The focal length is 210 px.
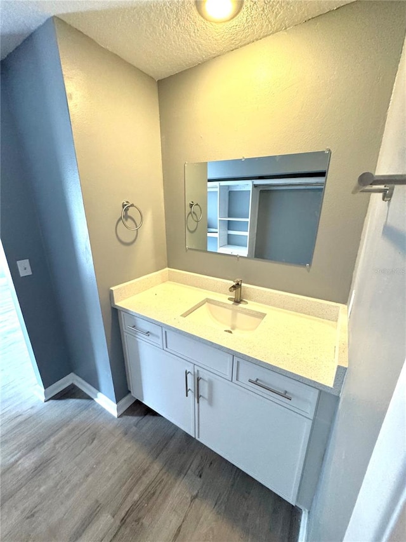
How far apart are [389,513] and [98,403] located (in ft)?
6.38

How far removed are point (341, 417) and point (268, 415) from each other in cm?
39

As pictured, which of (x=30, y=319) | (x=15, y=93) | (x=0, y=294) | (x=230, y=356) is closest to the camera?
(x=230, y=356)

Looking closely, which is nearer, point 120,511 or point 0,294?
point 120,511

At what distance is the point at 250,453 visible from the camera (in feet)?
3.63

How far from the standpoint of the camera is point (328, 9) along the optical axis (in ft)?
3.01

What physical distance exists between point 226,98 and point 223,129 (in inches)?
5.9

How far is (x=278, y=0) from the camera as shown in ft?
2.89

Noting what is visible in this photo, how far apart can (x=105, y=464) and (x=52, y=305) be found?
1.15 m

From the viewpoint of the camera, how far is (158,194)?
1.61 meters

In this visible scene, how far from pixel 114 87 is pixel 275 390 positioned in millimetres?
1806

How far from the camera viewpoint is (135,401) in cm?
170

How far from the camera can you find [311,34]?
0.98m

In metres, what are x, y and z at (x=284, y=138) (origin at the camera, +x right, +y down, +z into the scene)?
(0.44, -0.71, 1.15)

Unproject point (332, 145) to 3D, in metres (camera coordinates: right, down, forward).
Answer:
(0.63, -0.62, 1.04)

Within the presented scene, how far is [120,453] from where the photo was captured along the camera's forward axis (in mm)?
1370

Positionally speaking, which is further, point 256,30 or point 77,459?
point 77,459

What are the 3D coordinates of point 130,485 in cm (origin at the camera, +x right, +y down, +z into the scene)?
(-41, 122, 121)

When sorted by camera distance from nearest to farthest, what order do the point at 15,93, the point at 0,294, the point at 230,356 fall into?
1. the point at 230,356
2. the point at 15,93
3. the point at 0,294

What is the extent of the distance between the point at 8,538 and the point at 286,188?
225 cm

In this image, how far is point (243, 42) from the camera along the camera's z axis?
3.64 feet

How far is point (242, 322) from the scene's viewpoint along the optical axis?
140cm

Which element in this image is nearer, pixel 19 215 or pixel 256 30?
pixel 256 30
